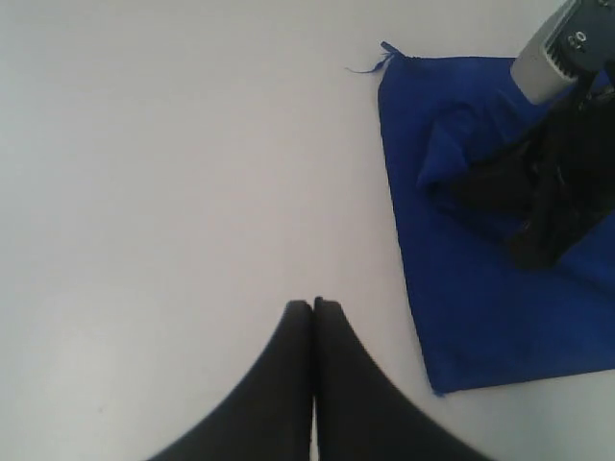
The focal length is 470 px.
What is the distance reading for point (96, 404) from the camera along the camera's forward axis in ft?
1.055

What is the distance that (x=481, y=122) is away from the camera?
440 mm

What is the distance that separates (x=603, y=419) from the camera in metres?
0.344

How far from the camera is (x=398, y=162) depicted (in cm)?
41.8

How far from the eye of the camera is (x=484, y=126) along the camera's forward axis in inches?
17.24

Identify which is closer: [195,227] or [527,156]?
[527,156]

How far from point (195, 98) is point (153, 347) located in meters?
0.221

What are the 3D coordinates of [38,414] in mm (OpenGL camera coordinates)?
(-177, -136, -316)

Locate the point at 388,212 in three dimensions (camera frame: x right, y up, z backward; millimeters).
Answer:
(70, -3, -401)

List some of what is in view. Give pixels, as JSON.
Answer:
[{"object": "loose thread", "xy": [381, 65]}]

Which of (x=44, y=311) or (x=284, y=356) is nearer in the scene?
(x=284, y=356)

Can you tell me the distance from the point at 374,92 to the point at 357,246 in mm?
160

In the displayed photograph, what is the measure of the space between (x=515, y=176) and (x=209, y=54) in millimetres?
300

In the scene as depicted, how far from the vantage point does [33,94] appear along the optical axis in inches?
16.53

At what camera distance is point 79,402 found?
0.321 metres

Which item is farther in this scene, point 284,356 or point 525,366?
point 525,366

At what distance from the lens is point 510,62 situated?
1.552 feet

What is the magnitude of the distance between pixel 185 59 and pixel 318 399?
41.9 cm
